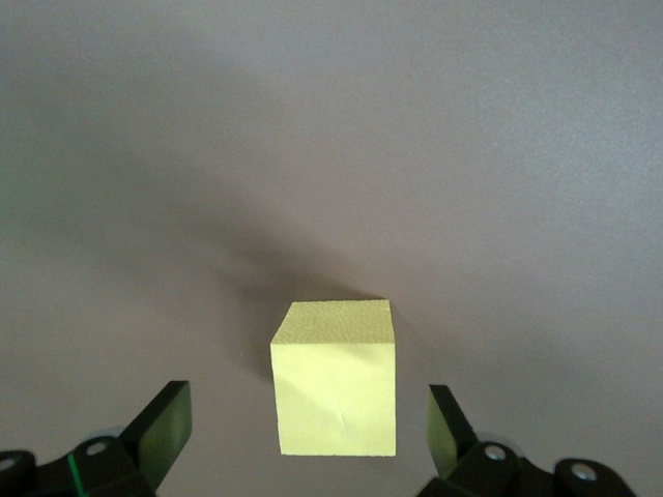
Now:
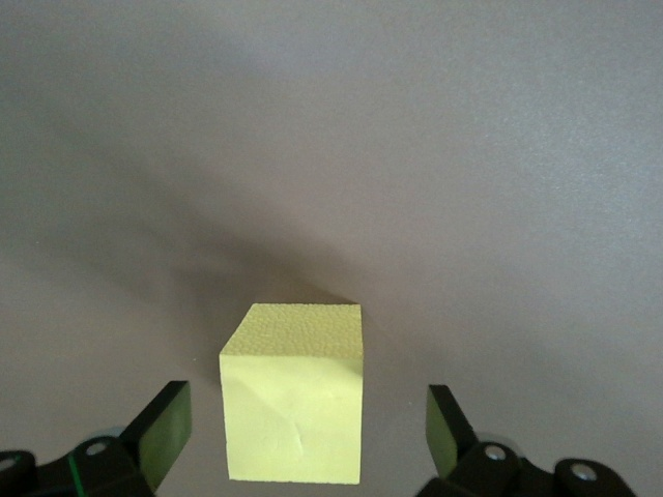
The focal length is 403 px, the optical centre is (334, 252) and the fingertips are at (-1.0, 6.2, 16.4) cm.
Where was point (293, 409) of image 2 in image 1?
[335, 390]
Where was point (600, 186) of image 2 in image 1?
[602, 184]
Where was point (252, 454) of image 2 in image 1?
[300, 431]
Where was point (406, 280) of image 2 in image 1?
[429, 275]
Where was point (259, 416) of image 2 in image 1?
[306, 397]
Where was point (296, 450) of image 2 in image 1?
[339, 427]
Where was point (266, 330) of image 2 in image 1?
[308, 323]
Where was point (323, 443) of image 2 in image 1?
[362, 420]
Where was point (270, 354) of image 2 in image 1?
[314, 342]
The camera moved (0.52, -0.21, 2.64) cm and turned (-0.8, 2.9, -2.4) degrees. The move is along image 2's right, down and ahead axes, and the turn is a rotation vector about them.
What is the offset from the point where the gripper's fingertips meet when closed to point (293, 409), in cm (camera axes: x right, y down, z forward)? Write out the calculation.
Same point in image 1: (335, 390)
Lens distortion: small
Without the rotation = (335, 390) rotated by (0.8, -2.9, 2.4) degrees = (309, 383)
Shift in y = 383 - 409 = -26 px
Pixels from centre = 383 - 252 = 131 px
Depth = (focal length · move down - pixels from centre · move ahead) / shift = (403 · (-0.21) - 131 · 2.64) / (-26) = (-84.63 - 345.84) / (-26) = -430.47 / (-26) = 16.6 cm
Right of the camera = (x - centre x) · depth / focal length = (293 - 334) · 16.6 / 403 = -1.7 cm
Down from the camera = (y - centre y) · depth / focal length = (409 - 252) · 16.6 / 403 = 6.5 cm
From the fingertips = (right, down, depth) - fingertips = (-1.7, 6.5, 16.6) - (-1.0, 6.2, 16.4) = (-0.7, 0.3, 0.2) cm
Between the fingers? yes
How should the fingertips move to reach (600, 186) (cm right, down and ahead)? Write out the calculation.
Same point in image 1: (602, 184)
Lens distortion: small
Without the rotation = (602, 184) rotated by (0.8, -2.9, 2.4) degrees = (577, 191)
Shift in x = 577 - 600 = -23 px
Pixels from centre = 577 - 334 = 243 px
Depth = (focal length · move right - pixels from centre · move ahead) / shift = (403 · 0.52 - 243 · 2.64) / (-23) = (209.56 - 641.52) / (-23) = -431.96 / (-23) = 18.8 cm
Right of the camera = (x - centre x) · depth / focal length = (600 - 334) · 18.8 / 403 = 12.4 cm
Down from the camera = (y - centre y) · depth / focal length = (186 - 252) · 18.8 / 403 = -3.1 cm
From the fingertips = (right, down, depth) - fingertips = (12.4, -3.1, 18.8) - (-1.0, 6.2, 16.4) = (13.4, -9.3, 2.4) cm
Between the fingers? no
